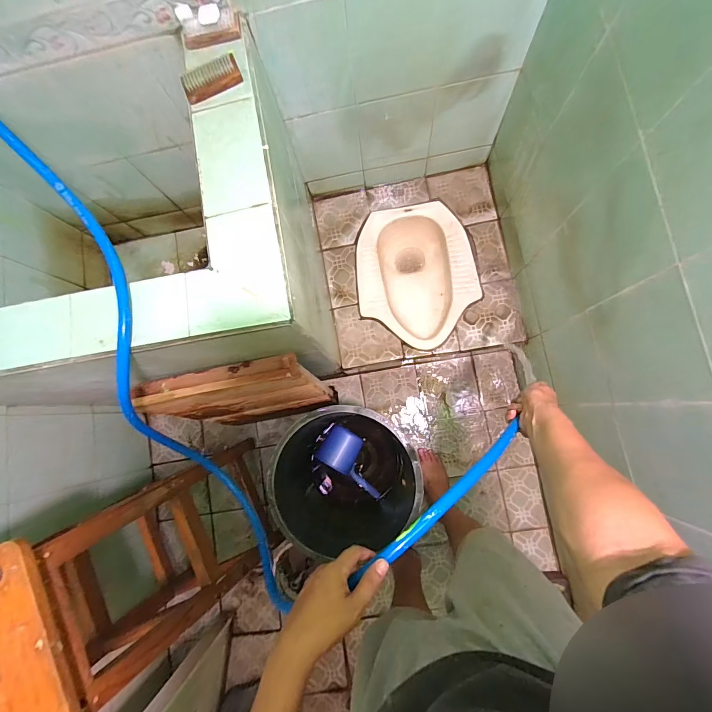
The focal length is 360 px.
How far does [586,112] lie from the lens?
695 millimetres

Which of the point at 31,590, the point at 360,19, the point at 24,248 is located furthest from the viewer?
the point at 24,248

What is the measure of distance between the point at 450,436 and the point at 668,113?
98.7 centimetres

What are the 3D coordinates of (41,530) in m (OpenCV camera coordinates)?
(-0.849, 0.473, 0.976)

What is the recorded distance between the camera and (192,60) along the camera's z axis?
2.232 ft

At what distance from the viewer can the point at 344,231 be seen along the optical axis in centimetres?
125.1

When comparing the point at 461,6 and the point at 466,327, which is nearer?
the point at 461,6

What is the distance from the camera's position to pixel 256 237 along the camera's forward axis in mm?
593

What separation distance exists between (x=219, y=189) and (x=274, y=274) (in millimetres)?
188

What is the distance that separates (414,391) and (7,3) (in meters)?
1.282

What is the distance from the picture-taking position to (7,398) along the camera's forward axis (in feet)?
2.897

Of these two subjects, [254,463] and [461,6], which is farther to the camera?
[254,463]

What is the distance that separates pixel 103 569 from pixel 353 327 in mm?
1098

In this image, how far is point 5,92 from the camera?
775mm

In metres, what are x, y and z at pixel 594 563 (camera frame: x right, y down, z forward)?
(0.222, 0.193, 0.336)

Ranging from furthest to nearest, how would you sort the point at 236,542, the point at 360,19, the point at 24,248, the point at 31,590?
1. the point at 236,542
2. the point at 24,248
3. the point at 360,19
4. the point at 31,590

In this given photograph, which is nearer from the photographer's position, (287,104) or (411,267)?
(287,104)

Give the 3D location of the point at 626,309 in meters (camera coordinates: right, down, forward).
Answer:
(0.499, -0.086, 0.665)

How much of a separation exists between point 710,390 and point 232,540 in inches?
56.82

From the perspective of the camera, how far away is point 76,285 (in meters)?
1.155

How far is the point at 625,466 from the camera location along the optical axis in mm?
762

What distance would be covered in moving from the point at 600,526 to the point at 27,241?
4.917 ft

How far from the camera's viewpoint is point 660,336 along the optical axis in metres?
0.593
